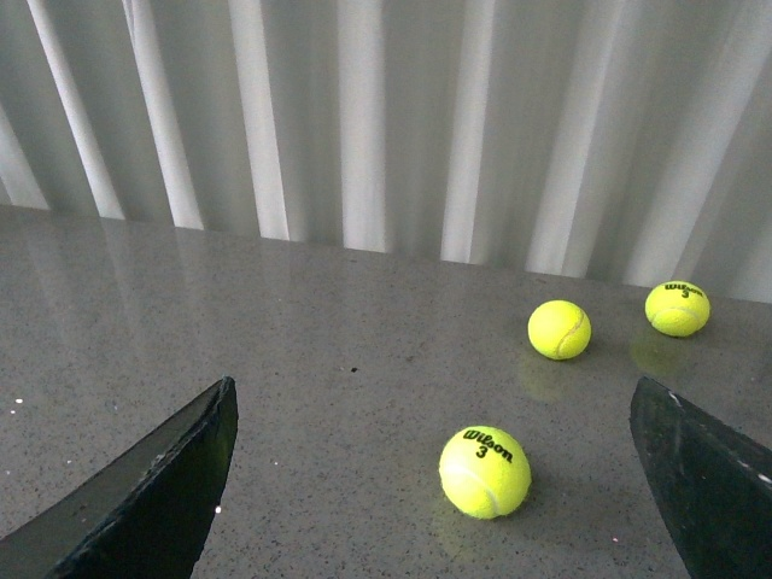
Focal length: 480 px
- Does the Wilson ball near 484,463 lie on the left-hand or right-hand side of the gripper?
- Right
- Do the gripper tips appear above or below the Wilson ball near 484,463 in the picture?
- Above
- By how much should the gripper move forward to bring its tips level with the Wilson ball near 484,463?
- Around 16.8 cm
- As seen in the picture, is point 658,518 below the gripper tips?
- Yes
